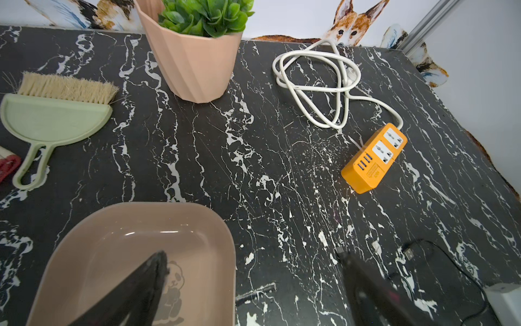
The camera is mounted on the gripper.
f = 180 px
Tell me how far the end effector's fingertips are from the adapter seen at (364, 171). approximately 0.276 m
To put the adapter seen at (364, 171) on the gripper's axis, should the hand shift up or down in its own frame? down
